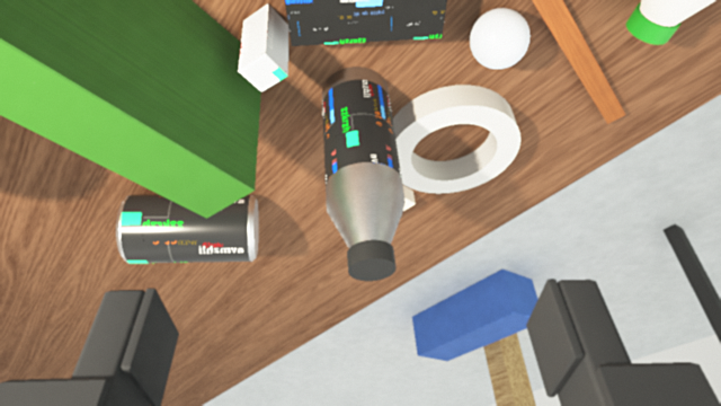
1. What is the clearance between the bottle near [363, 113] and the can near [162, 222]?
About 12.1 centimetres
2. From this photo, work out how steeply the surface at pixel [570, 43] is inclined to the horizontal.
About 0°
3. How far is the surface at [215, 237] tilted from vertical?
About 48°
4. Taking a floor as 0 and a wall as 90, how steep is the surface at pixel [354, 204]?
About 66°
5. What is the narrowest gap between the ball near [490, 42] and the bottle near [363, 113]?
About 7.0 centimetres
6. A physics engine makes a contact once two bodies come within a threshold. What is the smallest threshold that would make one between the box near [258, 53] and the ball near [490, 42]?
About 12.5 centimetres
